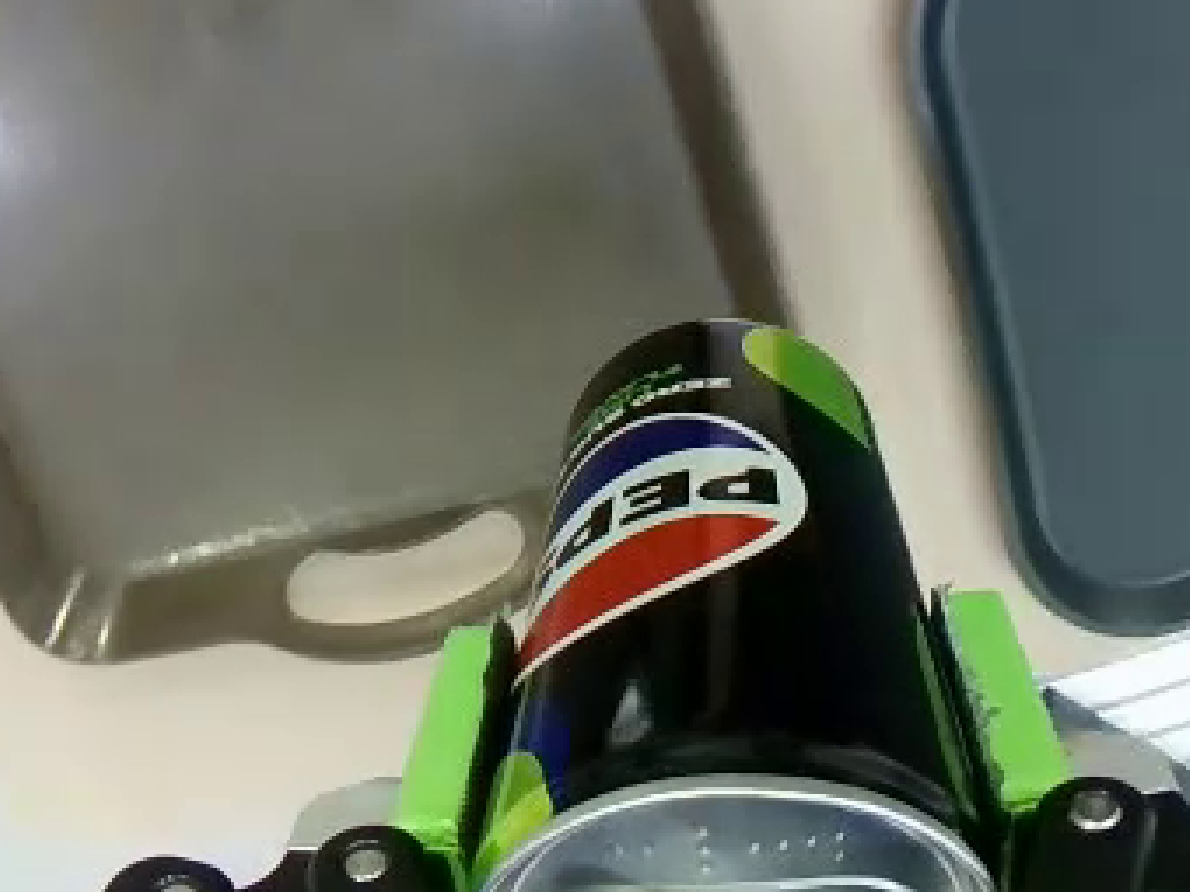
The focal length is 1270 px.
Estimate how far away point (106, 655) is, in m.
0.41
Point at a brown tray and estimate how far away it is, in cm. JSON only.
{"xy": [250, 229], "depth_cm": 36.4}
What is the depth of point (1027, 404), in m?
0.40
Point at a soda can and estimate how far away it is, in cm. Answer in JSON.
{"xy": [733, 883], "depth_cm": 10.4}
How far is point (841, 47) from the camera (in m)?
0.36
